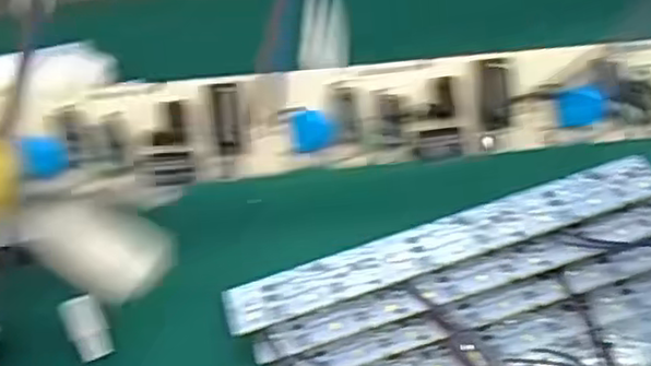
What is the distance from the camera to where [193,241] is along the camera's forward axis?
0.340 metres

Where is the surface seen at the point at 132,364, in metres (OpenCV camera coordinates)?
(-0.082, 0.078, 0.319)

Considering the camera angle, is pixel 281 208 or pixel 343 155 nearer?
pixel 343 155

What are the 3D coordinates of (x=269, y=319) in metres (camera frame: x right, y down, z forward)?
(-0.022, 0.056, 0.300)

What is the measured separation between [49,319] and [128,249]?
0.130 m

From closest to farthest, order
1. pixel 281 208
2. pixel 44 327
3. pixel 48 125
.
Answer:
pixel 48 125, pixel 44 327, pixel 281 208

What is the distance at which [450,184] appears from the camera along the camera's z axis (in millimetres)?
373

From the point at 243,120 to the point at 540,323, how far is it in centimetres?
18.3

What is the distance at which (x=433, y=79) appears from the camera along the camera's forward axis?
0.176 metres

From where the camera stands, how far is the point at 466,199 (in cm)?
37.3

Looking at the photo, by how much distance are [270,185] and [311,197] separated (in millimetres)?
22

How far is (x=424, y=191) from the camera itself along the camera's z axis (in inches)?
14.73

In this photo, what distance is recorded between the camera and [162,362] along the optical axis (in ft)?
1.060

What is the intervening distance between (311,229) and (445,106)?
19.7cm

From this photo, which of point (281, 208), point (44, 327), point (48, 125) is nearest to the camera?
point (48, 125)

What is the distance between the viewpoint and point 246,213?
0.354m

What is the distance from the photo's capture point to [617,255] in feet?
1.009

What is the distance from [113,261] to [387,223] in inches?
7.72

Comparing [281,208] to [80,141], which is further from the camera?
[281,208]

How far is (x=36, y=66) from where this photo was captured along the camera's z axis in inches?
7.16

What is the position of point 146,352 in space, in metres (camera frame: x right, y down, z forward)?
(-0.076, 0.073, 0.322)

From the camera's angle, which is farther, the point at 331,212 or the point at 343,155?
the point at 331,212

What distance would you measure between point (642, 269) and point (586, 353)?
0.144ft
